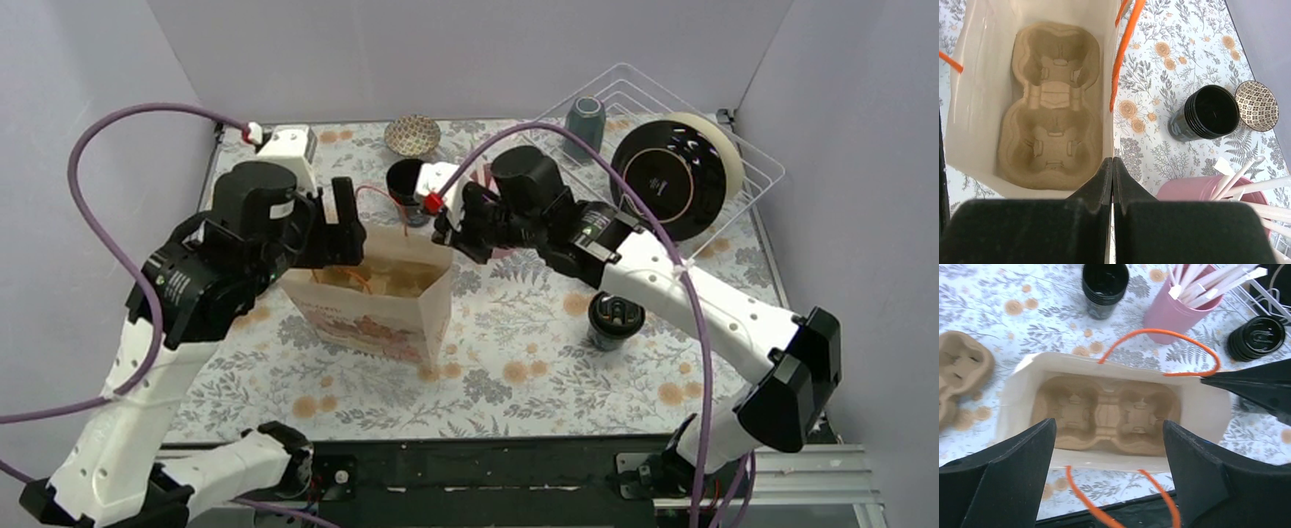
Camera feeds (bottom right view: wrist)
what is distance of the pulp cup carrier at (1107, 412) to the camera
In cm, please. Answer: 32.4cm
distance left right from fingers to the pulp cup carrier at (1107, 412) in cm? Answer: Left: 0.4cm
